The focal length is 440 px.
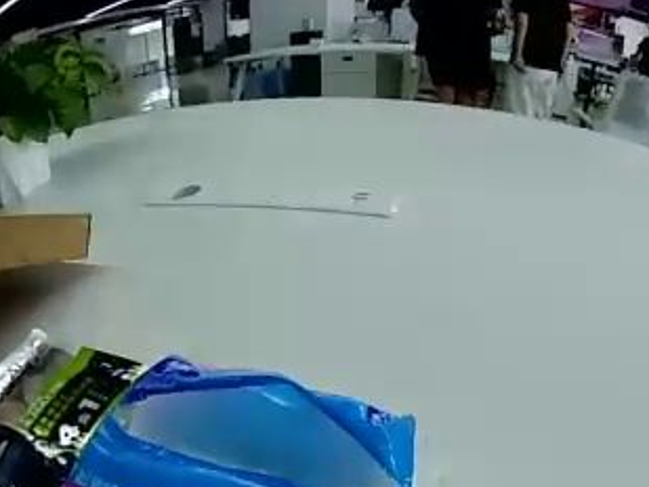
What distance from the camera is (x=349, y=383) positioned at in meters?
0.23

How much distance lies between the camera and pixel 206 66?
18.934 feet

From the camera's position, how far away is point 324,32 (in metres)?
5.18

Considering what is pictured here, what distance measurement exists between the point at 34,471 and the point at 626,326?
0.39 m

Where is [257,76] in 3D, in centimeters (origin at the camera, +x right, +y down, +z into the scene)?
(-68.8, -165.5, 412.0)

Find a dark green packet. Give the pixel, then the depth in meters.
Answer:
[80, 393], 0.233 meters

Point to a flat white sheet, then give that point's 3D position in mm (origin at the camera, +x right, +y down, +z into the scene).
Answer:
(276, 202), at (-50, -43, 460)

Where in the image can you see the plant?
(17, 95)

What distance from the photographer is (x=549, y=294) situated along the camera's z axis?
11.38 inches

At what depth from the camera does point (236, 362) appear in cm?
25.2

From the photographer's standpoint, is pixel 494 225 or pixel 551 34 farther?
pixel 551 34

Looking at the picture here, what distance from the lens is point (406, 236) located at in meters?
0.37

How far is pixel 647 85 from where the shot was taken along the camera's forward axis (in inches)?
66.72

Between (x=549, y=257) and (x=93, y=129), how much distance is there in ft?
4.21

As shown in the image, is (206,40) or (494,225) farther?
(206,40)

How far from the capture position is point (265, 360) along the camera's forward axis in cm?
25.1

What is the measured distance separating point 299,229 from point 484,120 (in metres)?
0.56

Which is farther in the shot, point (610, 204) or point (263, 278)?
point (610, 204)

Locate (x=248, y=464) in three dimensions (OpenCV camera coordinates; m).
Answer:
(-0.026, 0.067, 0.125)

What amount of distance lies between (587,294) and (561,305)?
0.102 feet

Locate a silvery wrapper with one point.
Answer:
[3,380]
